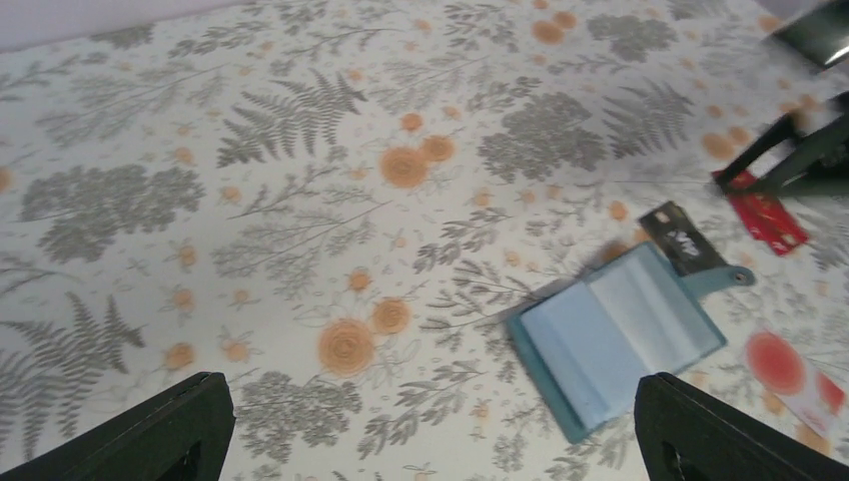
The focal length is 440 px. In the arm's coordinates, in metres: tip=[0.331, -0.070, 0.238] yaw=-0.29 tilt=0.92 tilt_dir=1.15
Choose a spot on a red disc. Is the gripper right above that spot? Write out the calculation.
Red disc: at (776, 365)
Spot straight below the gripper: (381, 441)
Error right in the picture ≈ 0.344 m
Error up in the picture ≈ 0.062 m
Picture right, in the arm's axes = (cos(yaw), sin(yaw)) = (cos(-0.29), sin(-0.29)) = (0.958, -0.286)
Picture up, in the arm's axes = (-sin(yaw), cos(yaw)) = (0.286, 0.958)
Move = error right × picture right + error up × picture up = 0.344 × (0.958, -0.286) + 0.062 × (0.286, 0.958) = (0.347, -0.039) m
Target = tip + move = (0.331, -0.070) + (0.347, -0.039) = (0.678, -0.109) m
Length of the move = √(0.347² + (-0.039)²) = 0.349 m
Lined up (within 0.02 m)? 0.349 ≥ 0.02, so no
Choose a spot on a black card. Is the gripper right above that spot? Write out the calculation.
Black card: at (694, 256)
Spot straight below the gripper: (381, 441)
Error right in the picture ≈ 0.293 m
Error up in the picture ≈ 0.164 m
Picture right, in the arm's axes = (cos(yaw), sin(yaw)) = (cos(-0.29), sin(-0.29)) = (0.958, -0.286)
Picture up, in the arm's axes = (-sin(yaw), cos(yaw)) = (0.286, 0.958)
Move = error right × picture right + error up × picture up = 0.293 × (0.958, -0.286) + 0.164 × (0.286, 0.958) = (0.328, 0.073) m
Target = tip + move = (0.331, -0.070) + (0.328, 0.073) = (0.659, 0.003) m
Length of the move = √(0.328² + 0.073²) = 0.336 m
Lined up (within 0.02 m)? 0.336 ≥ 0.02, so no
